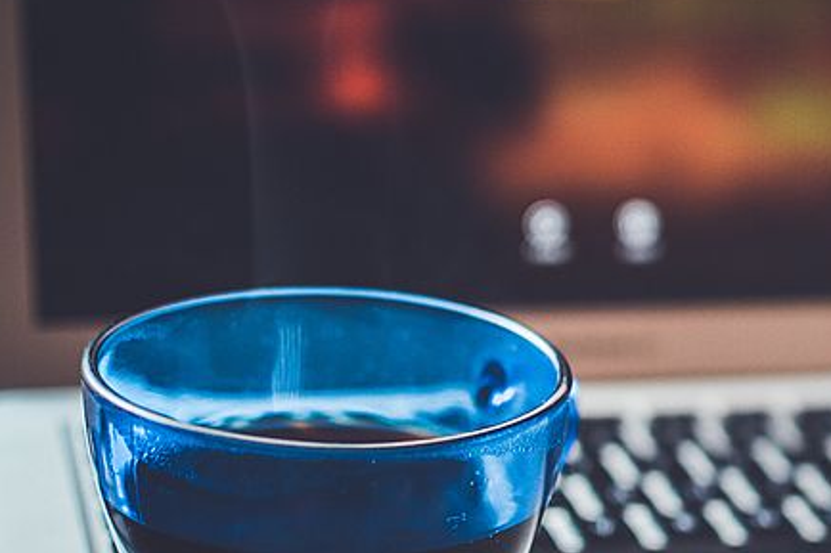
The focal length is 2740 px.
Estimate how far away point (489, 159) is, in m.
0.717
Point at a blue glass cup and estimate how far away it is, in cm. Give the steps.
Pixel: (324, 483)
Edges: (98, 486), (554, 483)
Size in pixels = √((554 − 98)² + (486 − 483)²) = 456 px
Real size ≈ 8.6 cm
Depth = focal length × real size ÷ size in pixels = 2740 × 8.6 ÷ 456 = 51.7 cm
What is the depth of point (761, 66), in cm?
74.2
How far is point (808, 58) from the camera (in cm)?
74.6
